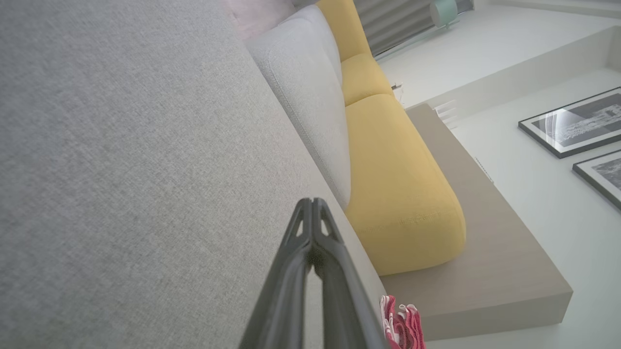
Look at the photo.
In the real scene, pixel [393, 271] and pixel [86, 168] are separated by 0.978 meters, point to point.
The depth at pixel [491, 200] is 1.005 meters.
Relative to pixel [86, 168], pixel [291, 150] is further back by 0.251 meters.
Along the camera's viewing axis, pixel [393, 271] is 0.923 meters out.
